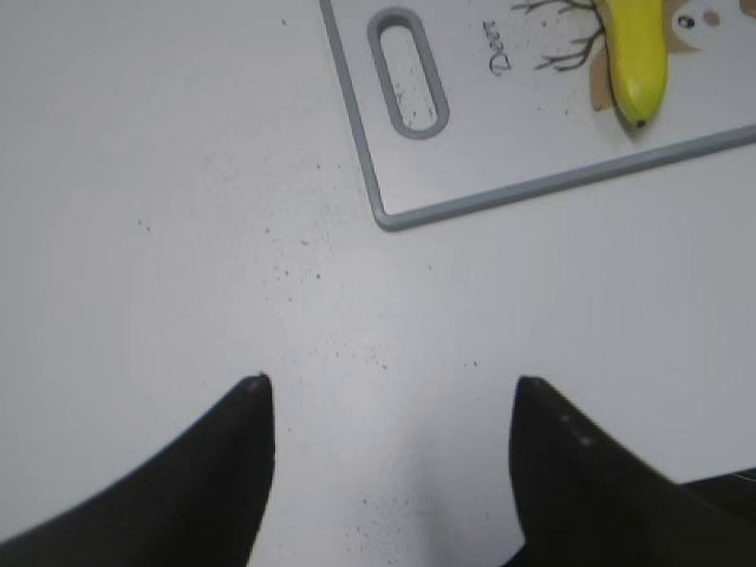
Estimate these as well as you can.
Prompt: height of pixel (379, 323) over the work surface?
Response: It's 0.0 in up.

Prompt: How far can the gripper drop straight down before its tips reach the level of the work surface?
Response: The drop is 8.8 in.

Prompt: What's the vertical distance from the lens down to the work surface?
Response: It's 13.7 in up.

